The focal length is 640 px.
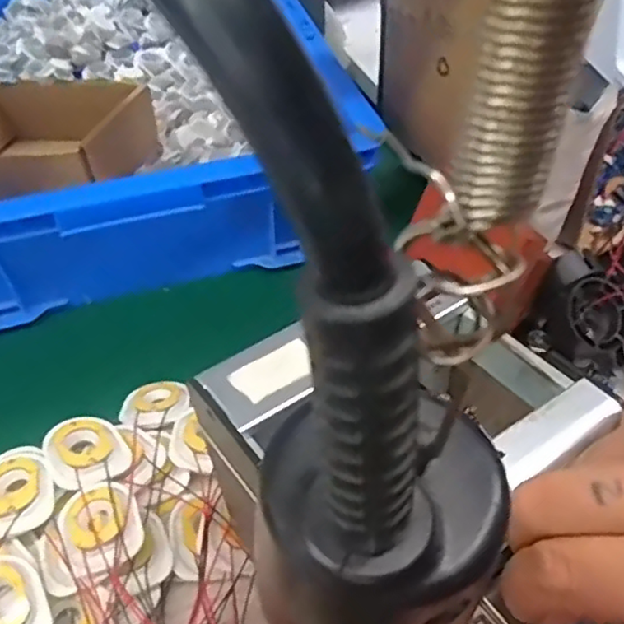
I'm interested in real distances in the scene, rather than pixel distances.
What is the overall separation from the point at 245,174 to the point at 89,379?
0.23m

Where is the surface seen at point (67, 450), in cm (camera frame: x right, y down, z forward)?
(-15.8, 9.1, 40.2)

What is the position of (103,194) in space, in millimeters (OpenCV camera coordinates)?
(-157, -85, 490)

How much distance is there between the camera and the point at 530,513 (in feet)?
0.62

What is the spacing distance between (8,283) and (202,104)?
0.919 feet

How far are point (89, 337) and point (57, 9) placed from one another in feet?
1.63

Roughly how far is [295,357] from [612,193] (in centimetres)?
41.2

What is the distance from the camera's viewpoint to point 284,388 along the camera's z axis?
0.828ft

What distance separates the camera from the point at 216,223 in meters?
0.56

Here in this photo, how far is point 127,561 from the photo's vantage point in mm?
345

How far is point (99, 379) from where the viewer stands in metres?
0.57

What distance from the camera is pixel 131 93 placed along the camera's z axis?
0.58 m

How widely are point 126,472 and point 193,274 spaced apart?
23.6 cm

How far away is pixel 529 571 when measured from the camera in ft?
0.61

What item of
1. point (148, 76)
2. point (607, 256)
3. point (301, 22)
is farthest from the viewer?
point (148, 76)

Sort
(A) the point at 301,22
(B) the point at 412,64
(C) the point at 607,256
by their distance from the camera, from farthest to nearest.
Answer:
(A) the point at 301,22
(B) the point at 412,64
(C) the point at 607,256

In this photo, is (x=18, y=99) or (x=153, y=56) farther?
(x=153, y=56)

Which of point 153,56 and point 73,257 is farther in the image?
point 153,56

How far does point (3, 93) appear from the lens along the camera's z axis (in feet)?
2.03

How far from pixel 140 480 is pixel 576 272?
1.149 feet

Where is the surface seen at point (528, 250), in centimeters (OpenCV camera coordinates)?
(13.5, -3.6, 40.6)

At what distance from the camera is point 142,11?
87.1 cm

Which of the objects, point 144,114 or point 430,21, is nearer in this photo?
point 430,21
